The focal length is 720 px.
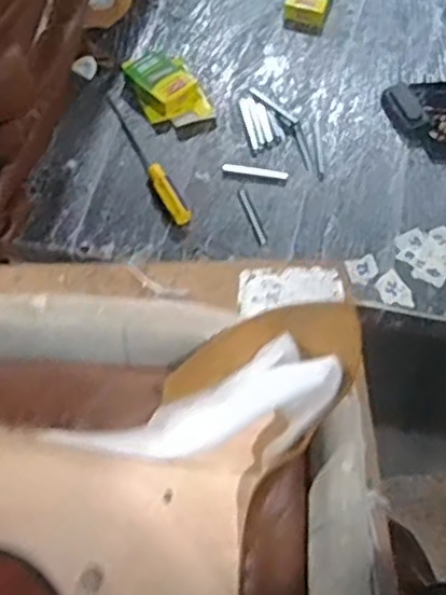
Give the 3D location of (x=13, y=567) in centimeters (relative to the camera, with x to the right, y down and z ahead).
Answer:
(-14.3, 18.2, 52.7)

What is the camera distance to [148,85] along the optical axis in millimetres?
1160

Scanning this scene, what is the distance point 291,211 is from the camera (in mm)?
1097

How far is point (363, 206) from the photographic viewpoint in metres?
1.109

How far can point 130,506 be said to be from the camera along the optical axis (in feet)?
1.826

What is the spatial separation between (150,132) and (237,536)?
0.781 m

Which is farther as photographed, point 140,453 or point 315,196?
point 315,196

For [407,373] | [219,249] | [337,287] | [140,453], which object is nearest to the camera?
[140,453]

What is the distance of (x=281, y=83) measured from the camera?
1.224m

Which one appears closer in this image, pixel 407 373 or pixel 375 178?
pixel 375 178

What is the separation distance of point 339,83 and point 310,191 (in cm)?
25.0

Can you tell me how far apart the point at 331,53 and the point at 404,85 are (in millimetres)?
157

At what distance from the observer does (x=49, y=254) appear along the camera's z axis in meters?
1.067

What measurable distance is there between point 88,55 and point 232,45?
25.6cm

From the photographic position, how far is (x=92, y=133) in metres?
1.174

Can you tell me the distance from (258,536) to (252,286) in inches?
9.17

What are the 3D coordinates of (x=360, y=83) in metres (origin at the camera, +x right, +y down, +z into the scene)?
(0.243, -0.378, 1.226)

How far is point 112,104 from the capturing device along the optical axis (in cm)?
120.2

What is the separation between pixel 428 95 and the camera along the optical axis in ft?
3.932

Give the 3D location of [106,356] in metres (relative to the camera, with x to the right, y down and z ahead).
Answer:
(-0.094, 0.045, 0.602)

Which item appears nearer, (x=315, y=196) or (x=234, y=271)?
(x=234, y=271)

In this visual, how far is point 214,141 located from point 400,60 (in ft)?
1.230

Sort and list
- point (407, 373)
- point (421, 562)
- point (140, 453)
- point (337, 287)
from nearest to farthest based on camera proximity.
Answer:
1. point (140, 453)
2. point (337, 287)
3. point (421, 562)
4. point (407, 373)
